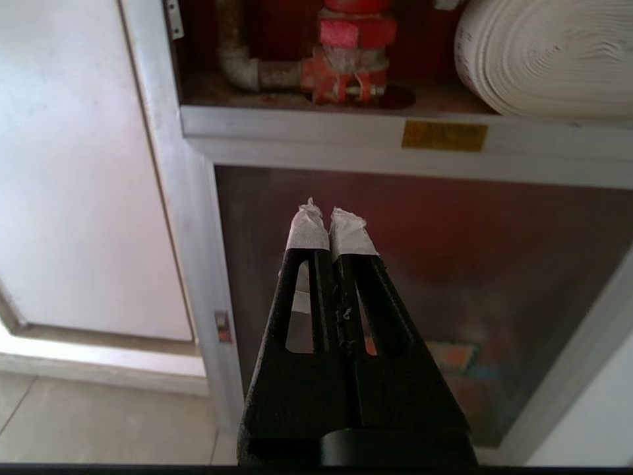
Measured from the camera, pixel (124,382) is 1269 mm away.
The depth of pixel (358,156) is 531 mm.
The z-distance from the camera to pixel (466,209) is 570 mm.
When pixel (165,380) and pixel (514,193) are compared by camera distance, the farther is pixel (165,380).
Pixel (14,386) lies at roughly 1256 mm from the camera.
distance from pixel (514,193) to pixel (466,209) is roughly 59 mm
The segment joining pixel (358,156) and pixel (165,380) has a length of 1016 mm.
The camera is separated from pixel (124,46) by 684 mm.
